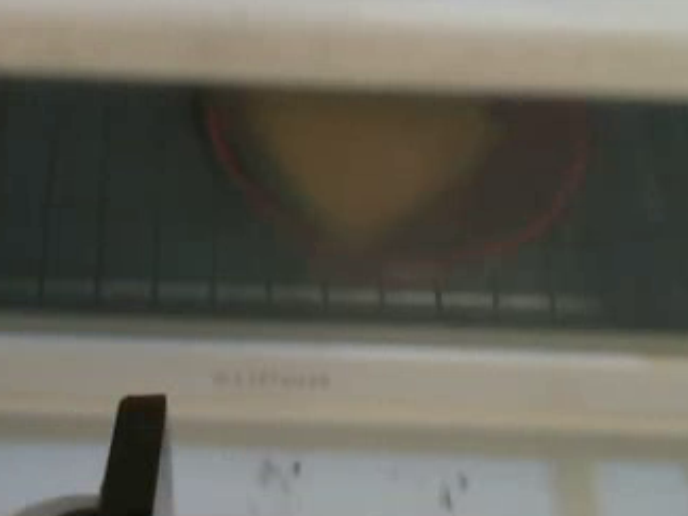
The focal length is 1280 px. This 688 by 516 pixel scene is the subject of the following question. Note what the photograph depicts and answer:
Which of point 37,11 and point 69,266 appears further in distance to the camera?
point 69,266

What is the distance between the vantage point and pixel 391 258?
45.6 centimetres

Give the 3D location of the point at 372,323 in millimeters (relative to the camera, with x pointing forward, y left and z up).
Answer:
(471, -10, -24)

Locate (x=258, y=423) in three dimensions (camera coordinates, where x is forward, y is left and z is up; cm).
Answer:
(54.2, 3.6, -7.0)

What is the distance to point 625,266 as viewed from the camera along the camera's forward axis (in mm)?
453

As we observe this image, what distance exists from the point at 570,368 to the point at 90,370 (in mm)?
175

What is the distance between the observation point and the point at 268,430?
21.28 inches

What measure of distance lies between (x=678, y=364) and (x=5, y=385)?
0.247m

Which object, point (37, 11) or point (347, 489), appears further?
point (347, 489)

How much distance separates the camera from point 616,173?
0.416 metres

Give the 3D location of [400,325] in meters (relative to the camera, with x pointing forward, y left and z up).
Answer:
(0.472, -0.020, -0.025)

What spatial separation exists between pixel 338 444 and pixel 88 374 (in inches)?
4.74

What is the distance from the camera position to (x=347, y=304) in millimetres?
471

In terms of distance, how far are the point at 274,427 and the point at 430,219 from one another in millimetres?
145

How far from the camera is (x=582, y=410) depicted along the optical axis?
50.5 cm

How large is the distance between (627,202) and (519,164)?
0.040m

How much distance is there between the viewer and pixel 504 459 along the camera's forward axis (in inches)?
21.57

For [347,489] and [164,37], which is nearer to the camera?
[164,37]

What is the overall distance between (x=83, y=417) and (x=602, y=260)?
0.728 feet

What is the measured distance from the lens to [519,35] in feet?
0.916

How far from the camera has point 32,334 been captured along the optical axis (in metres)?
0.460
